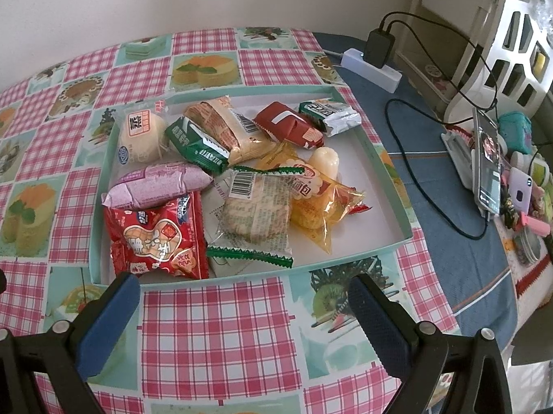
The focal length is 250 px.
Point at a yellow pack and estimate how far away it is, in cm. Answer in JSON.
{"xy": [322, 201], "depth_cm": 19.3}
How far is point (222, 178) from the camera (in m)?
0.229
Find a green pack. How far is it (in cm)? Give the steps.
Pixel: (197, 149)
Opposite edges: (186, 160), (207, 135)
Span in the image = √((207 − 186)² + (160 − 135)²) = 33 px
Actual span ≈ 2.8 cm
Depth = focal length × actual span / span in the image = 250 × 2.8 / 33 = 21.2 cm
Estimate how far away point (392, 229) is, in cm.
22.1
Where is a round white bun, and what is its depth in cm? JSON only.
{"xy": [142, 140], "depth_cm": 23.3}
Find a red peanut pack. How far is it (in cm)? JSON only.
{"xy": [156, 235], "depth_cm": 18.0}
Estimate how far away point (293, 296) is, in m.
0.197
